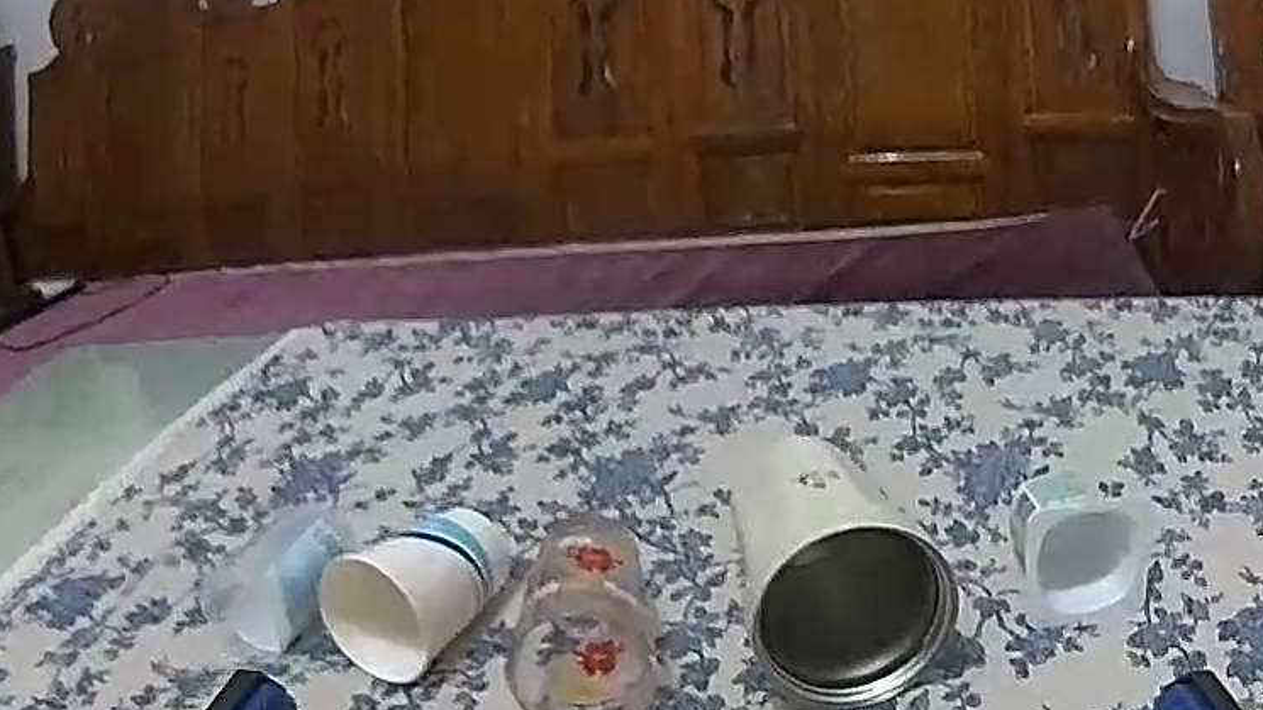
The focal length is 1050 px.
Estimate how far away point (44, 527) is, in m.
0.676
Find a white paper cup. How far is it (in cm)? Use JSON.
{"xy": [394, 602], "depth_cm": 47.3}
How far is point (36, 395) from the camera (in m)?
0.950
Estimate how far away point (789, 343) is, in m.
0.831
